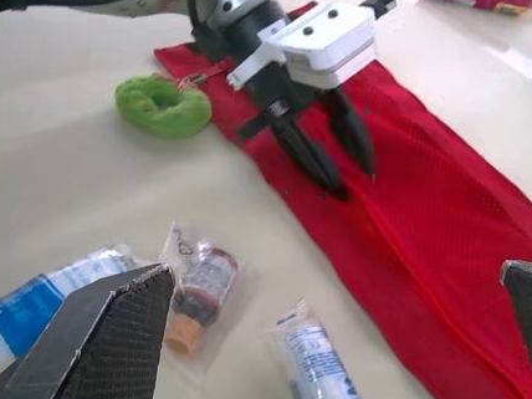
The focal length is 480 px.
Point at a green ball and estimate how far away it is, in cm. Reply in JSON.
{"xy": [168, 111], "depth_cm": 38.1}
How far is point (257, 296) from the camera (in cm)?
31.1
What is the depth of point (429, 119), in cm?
44.0
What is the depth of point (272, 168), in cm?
37.3
